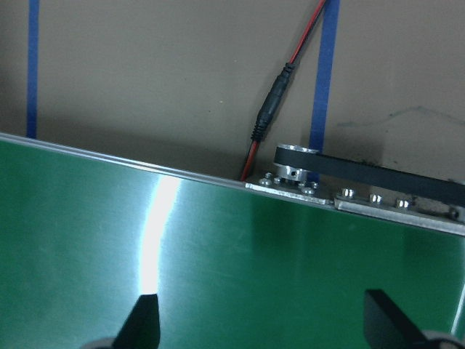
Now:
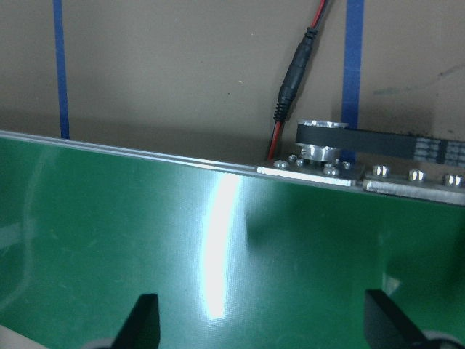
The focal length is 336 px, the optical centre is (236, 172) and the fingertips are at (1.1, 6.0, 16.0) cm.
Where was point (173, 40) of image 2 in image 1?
[158, 55]
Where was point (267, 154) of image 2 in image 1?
[241, 169]
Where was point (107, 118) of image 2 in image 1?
[81, 120]
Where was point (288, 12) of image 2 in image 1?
[269, 47]
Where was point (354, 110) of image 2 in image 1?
[320, 137]
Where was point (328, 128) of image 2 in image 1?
[304, 153]
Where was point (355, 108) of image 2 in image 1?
[321, 136]
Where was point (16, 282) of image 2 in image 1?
out of view
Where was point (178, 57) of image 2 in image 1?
[161, 71]
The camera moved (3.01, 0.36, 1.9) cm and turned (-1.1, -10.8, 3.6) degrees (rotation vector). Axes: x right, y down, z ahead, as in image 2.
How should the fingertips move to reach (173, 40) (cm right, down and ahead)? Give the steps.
Same point in image 1: (158, 55)
Lens distortion: small
Corrected for the turn = (158, 55) rotated by (1.1, 10.8, -3.6) degrees = (215, 54)
Parallax in x = 215 − 173 = 42 px
Pixels from centre = 215 − 236 = -21 px
Depth = (focal length × move right − pixels from centre × move ahead) ÷ parallax = (336 × 3.01 − (-21) × 1.9) ÷ 42 = (1011.36 − (-39.9)) ÷ 42 = 1051.26 ÷ 42 = 25.0 cm
Right of the camera = (x − centre x) × depth ÷ focal length = (173 − 236) × 25.0 ÷ 336 = -4.7 cm
Down from the camera = (y − centre y) × depth ÷ focal length = (40 − 172) × 25.0 ÷ 336 = -9.8 cm
From the fingertips = (right, down, depth) − fingertips = (-4.7, -9.8, 25.0) − (1.1, 6.0, 16.0) = (-5.8, -15.8, 9.0) cm
Would closing now pinch that exact spot? no
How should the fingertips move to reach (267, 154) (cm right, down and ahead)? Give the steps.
Same point in image 1: (241, 169)
Lens distortion: small
Corrected for the turn = (241, 169) rotated by (1.1, 10.8, -3.6) degrees = (305, 160)
Parallax in x = 305 − 267 = 38 px
Pixels from centre = 305 − 236 = 69 px
Depth = (focal length × move right − pixels from centre × move ahead) ÷ parallax = (336 × 3.01 − 69 × 1.9) ÷ 38 = (1011.36 − 131.1) ÷ 38 = 880.26 ÷ 38 = 23.2 cm
Right of the camera = (x − centre x) × depth ÷ focal length = (267 − 236) × 23.2 ÷ 336 = 2.1 cm
Down from the camera = (y − centre y) × depth ÷ focal length = (154 − 172) × 23.2 ÷ 336 = -1.2 cm
From the fingertips = (right, down, depth) − fingertips = (2.1, -1.2, 23.2) − (1.1, 6.0, 16.0) = (1.0, -7.2, 7.2) cm
Would closing now pinch that exact spot? no
